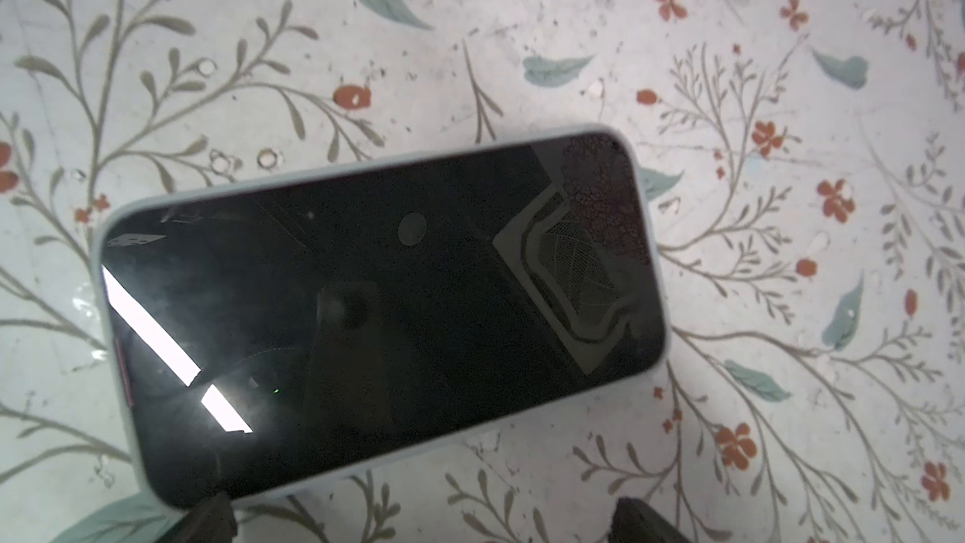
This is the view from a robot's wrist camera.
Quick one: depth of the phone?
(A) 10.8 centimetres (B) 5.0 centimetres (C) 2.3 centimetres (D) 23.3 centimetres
A
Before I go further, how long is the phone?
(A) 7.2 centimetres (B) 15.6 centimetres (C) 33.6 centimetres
B
